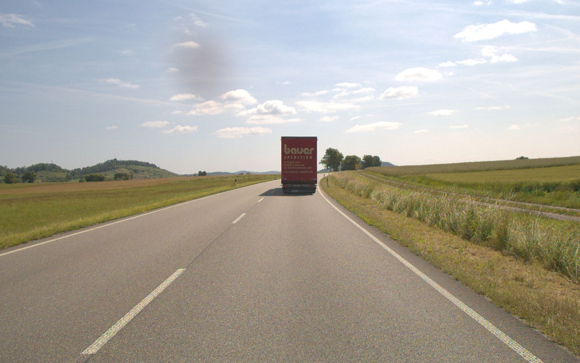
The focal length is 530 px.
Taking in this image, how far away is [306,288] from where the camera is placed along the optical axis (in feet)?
23.4

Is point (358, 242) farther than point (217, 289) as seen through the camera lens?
Yes

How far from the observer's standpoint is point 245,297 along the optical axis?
6578mm

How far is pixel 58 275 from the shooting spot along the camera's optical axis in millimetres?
8007

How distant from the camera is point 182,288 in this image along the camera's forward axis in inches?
279

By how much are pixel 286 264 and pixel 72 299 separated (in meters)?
3.59

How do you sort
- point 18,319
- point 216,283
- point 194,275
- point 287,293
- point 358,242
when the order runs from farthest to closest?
point 358,242
point 194,275
point 216,283
point 287,293
point 18,319

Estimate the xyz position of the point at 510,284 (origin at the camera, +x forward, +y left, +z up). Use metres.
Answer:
(7.37, -3.07, -1.37)

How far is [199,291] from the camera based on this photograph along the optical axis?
6.87 metres

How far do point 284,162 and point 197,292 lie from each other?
30.2 meters

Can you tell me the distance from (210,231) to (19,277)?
20.8 ft

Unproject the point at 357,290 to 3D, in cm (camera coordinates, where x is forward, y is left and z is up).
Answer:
(700, -89, -137)

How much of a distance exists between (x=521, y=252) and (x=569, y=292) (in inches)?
131

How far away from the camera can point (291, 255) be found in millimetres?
9905

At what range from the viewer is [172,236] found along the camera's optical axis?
511 inches

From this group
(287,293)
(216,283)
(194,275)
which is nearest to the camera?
(287,293)

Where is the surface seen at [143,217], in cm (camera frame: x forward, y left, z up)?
(1868, 513, -119)

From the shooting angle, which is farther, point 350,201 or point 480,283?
point 350,201

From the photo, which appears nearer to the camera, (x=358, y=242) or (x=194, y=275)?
(x=194, y=275)

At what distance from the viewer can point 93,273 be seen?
8.16m

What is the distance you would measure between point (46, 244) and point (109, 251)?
88.8 inches

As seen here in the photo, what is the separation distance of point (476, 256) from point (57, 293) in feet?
23.7

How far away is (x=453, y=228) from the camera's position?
14487 millimetres
